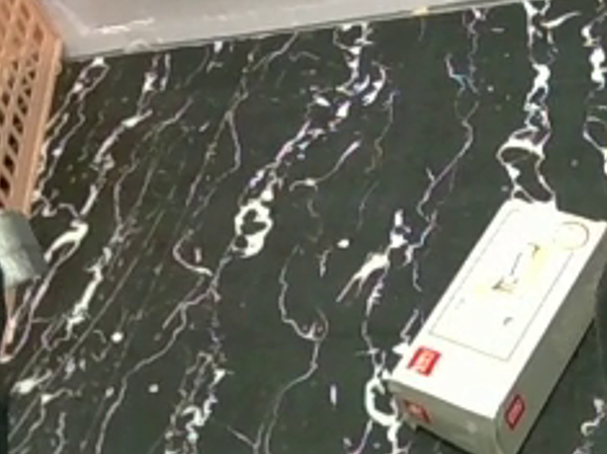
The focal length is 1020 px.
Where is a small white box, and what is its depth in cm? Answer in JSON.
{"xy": [486, 362], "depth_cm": 43.1}
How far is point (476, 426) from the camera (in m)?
0.423
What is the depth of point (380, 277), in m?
0.531
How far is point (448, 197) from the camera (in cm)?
55.6
